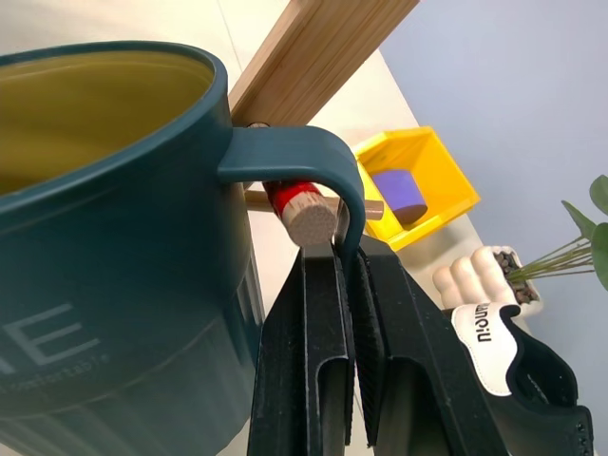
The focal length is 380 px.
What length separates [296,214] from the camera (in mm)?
68

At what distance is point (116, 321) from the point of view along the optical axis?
65 millimetres

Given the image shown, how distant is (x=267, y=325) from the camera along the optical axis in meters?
0.065

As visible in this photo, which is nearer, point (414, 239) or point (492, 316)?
point (492, 316)

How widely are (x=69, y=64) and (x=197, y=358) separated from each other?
3.21 inches

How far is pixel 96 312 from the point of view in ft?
0.201

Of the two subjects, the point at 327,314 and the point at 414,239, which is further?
the point at 414,239

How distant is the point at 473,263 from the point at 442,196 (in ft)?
0.310

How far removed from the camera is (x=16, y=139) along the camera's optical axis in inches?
4.02

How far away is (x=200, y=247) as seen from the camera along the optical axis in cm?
6.9

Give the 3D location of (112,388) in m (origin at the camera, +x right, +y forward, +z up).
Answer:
(-0.037, 0.074, -0.032)

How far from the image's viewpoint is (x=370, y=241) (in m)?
0.084

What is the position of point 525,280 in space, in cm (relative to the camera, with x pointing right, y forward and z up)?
(26.0, 43.0, -6.1)

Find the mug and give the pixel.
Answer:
(105,237)

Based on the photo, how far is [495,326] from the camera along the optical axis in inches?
10.99

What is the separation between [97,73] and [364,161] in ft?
1.136

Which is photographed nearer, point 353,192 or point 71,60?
point 353,192

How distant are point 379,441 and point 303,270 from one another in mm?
34

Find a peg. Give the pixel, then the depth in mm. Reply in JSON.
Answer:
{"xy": [312, 219], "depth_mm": 69}
